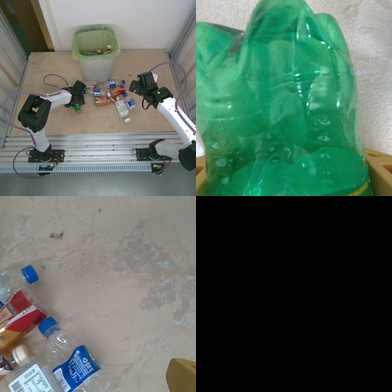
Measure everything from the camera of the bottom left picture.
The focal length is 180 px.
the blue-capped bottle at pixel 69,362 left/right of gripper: left
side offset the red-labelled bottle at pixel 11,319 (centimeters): 10.2 left
